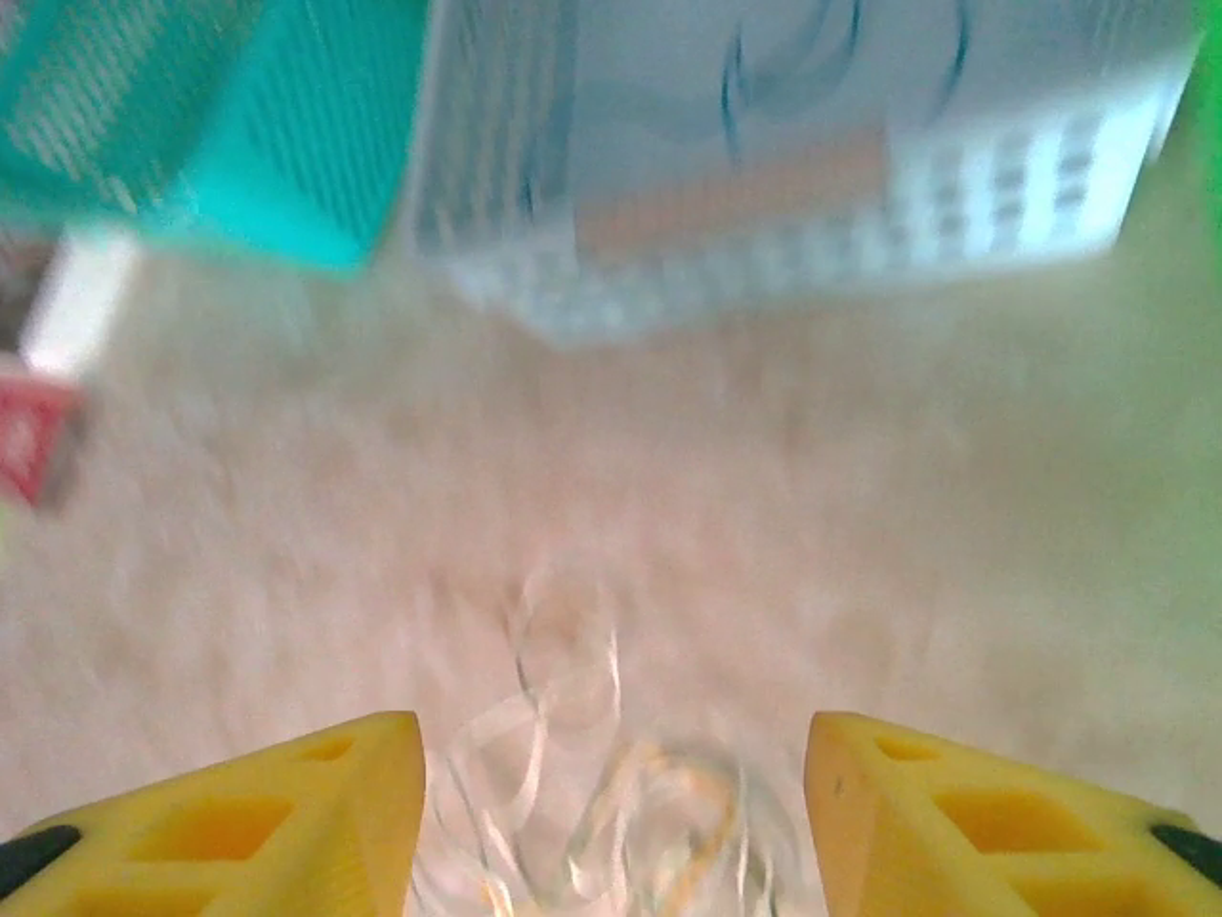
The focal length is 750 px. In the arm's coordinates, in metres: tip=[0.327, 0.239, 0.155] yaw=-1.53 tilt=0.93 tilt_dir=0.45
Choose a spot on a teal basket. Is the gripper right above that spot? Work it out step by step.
Teal basket: at (287, 172)
Going straight down, the gripper lands at: (852, 756)
Gap right in the image ≈ -0.186 m
Gap up in the image ≈ 0.228 m
Image right, in the arm's axes = (cos(yaw), sin(yaw)) = (cos(-1.53), sin(-1.53)) = (0.041, -0.999)
Image up, in the arm's axes = (-sin(yaw), cos(yaw)) = (0.999, 0.041)
Move = gap right × image right + gap up × image up = -0.186 × (0.041, -0.999) + 0.228 × (0.999, 0.041) = (0.220, 0.195) m
Target = tip + move = (0.327, 0.239) + (0.220, 0.195) = (0.547, 0.434) m
Distance to move = √(0.220² + 0.195²) = 0.294 m
Lined up (within 0.02 m)? 0.294 ≥ 0.02, so no
